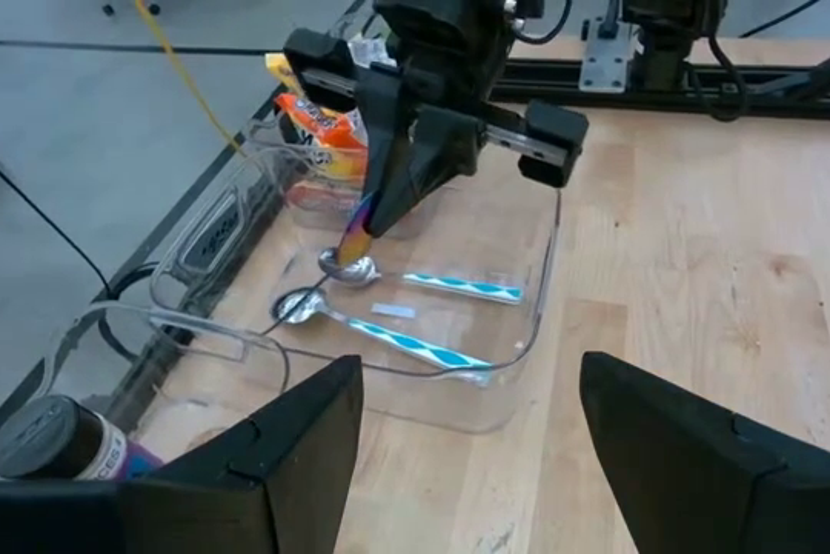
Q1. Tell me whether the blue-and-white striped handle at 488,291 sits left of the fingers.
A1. No

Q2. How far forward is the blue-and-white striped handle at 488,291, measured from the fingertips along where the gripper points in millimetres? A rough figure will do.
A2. 294

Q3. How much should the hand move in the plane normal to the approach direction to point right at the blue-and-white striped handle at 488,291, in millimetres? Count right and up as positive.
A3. 44, -95

